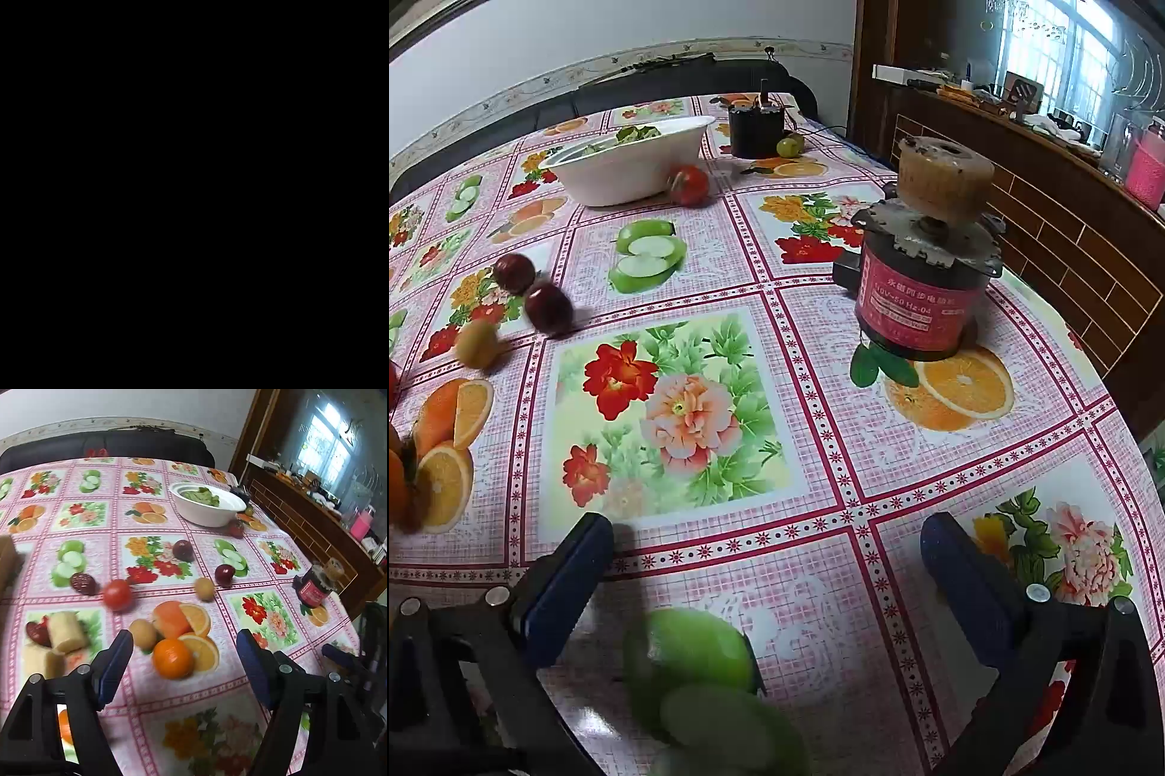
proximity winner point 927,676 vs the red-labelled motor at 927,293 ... point 927,676
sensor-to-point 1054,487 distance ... 11.4 centimetres
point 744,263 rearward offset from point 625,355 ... 4.3 centimetres
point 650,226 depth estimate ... 23.0 centimetres
